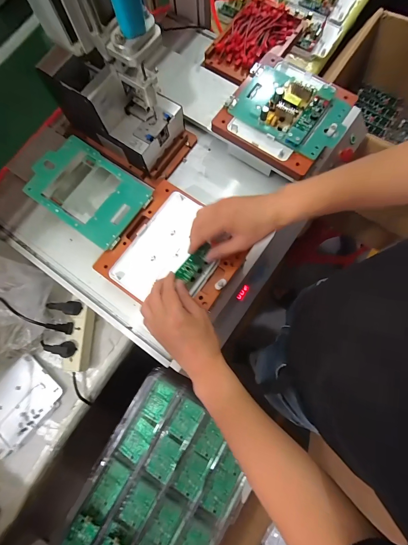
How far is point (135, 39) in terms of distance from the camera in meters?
0.32

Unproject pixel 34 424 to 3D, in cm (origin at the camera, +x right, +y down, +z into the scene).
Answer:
(-37.2, 33.4, 58.3)

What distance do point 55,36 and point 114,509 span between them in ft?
3.24

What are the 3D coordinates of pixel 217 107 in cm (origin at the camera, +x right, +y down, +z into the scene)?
(2.7, -34.0, 54.9)

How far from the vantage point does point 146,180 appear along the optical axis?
538mm

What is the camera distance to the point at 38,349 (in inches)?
23.96

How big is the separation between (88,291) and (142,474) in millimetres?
538

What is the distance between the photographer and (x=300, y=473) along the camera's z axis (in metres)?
0.28

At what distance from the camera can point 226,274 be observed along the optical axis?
444mm

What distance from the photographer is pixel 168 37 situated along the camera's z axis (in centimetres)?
64.2

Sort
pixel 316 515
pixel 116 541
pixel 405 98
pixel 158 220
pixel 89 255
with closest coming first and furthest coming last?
pixel 316 515 < pixel 158 220 < pixel 89 255 < pixel 116 541 < pixel 405 98

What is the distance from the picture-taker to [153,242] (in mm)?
448

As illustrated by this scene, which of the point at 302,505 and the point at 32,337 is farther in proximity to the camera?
the point at 32,337

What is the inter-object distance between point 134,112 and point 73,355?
508mm

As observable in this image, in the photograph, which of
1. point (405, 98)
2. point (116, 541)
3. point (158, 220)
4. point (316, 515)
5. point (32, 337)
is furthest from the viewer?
point (405, 98)

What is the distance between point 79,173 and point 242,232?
1.168 ft

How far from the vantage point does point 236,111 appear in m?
0.49

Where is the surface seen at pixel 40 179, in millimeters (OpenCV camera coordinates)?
(-286, -163, 464)

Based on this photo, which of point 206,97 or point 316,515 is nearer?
point 316,515

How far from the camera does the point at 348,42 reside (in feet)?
2.52

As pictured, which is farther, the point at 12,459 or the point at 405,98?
the point at 405,98

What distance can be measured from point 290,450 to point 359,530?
0.09 meters

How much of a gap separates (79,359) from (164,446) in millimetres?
348
